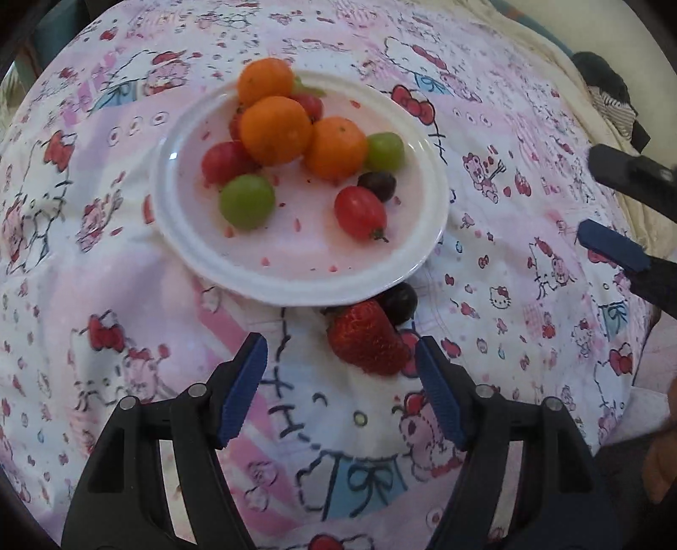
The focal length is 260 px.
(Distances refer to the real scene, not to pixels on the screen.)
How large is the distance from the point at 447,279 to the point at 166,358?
0.584 feet

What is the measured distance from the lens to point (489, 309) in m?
0.163

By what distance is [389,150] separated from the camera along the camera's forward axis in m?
0.168

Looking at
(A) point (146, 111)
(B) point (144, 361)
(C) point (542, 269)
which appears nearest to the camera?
(B) point (144, 361)

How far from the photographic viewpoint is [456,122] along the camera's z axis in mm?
209

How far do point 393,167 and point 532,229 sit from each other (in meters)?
0.148

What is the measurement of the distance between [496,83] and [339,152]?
373mm

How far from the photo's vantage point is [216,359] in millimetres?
119

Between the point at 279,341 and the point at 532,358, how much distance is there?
7.01 inches

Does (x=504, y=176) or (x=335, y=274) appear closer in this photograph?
(x=335, y=274)

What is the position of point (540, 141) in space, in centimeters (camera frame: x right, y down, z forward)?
(27.5, -17.9, 24.6)

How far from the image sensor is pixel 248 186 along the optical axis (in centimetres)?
13.0

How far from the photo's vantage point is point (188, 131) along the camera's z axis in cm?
13.9

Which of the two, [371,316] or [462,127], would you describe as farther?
[462,127]

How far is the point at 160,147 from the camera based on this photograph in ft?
0.401

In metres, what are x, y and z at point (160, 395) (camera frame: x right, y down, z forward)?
(-0.094, 0.064, 0.101)

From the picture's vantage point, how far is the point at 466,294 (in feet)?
0.545
